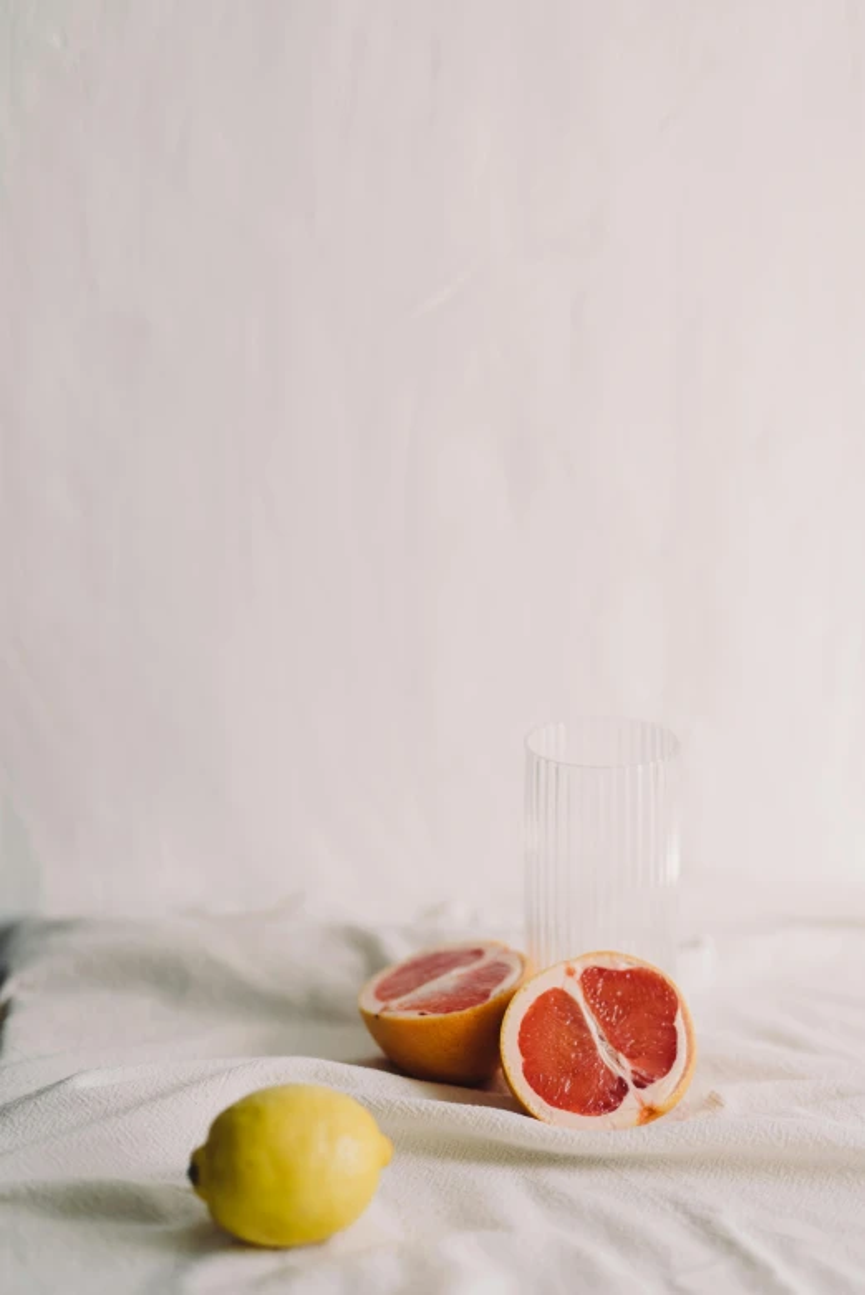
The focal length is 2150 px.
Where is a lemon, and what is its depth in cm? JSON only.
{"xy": [290, 1165], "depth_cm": 88.6}
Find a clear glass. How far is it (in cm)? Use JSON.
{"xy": [602, 840], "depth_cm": 109.3}
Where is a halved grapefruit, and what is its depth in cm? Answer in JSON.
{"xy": [599, 1044], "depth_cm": 102.1}
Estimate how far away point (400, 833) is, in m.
1.27
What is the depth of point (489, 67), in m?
1.16
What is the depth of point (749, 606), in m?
1.26
